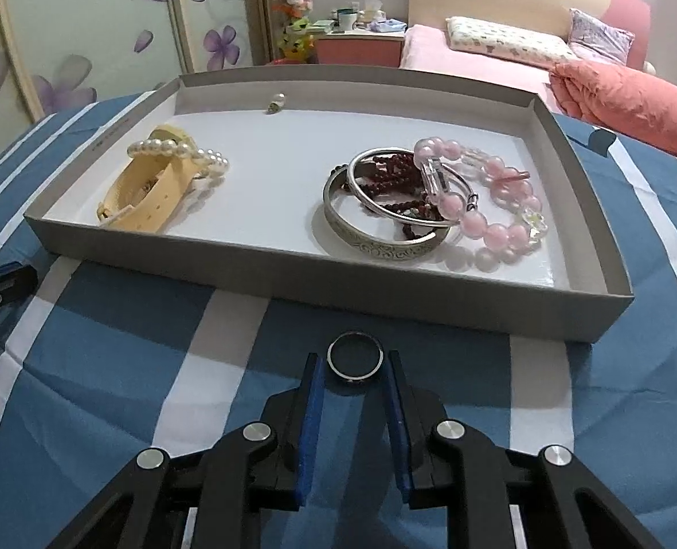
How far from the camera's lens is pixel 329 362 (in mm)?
128

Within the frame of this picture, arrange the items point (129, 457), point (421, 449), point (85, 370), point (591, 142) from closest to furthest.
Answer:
point (421, 449) < point (129, 457) < point (85, 370) < point (591, 142)

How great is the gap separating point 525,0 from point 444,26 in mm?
506

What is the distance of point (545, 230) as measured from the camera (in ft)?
0.535

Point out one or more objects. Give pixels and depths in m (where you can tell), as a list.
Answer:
- tray [296, 281]: 0.135 m
- dark ring [354, 356]
- pink bead bracelet [497, 230]

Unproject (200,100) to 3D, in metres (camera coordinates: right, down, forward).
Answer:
(-0.130, -0.163, 0.286)

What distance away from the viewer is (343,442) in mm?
112

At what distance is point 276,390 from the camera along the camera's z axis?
12.5 cm

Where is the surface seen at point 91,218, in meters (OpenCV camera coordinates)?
(-0.173, -0.038, 0.201)

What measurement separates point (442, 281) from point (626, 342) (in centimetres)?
10.5

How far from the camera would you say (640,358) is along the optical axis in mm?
117

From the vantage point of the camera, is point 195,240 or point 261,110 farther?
point 261,110

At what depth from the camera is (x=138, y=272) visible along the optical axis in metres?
0.166

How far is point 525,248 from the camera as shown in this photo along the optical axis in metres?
0.164

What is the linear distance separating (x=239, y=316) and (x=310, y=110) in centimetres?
19.4

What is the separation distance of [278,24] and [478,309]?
2.186 m

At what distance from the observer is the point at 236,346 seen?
13.8 centimetres

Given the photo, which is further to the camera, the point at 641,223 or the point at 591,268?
the point at 641,223
